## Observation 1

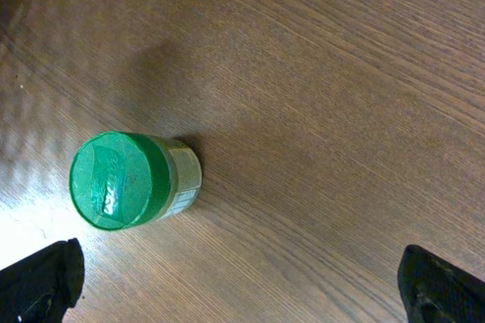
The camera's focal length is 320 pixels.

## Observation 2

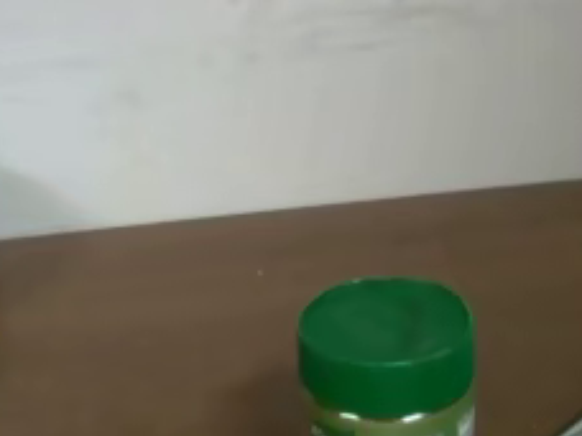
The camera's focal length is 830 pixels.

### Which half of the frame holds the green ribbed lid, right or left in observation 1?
left

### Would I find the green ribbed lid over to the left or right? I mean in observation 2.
right

